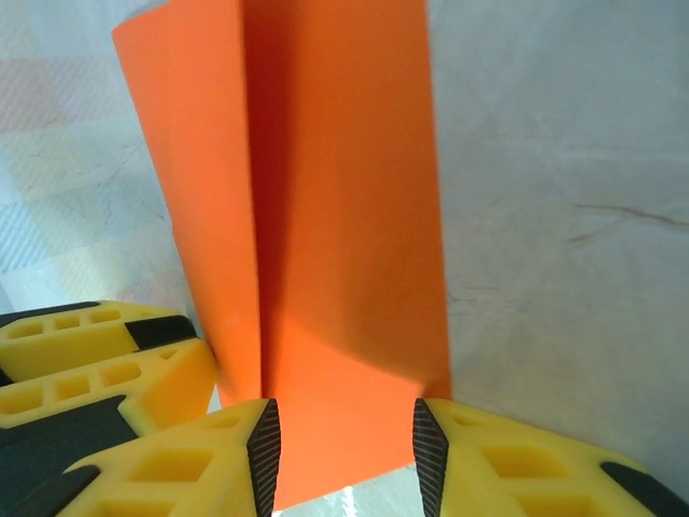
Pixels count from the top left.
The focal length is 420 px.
To line up on the orange sheet at pixel (328, 245), the camera view shows the gripper should go up.
The approach depth from the fingertips to the orange sheet at pixel (328, 245) is about 15 millimeters.
The arm's lateral step to align the jaws with the orange sheet at pixel (328, 245) is 4 millimeters to the left.
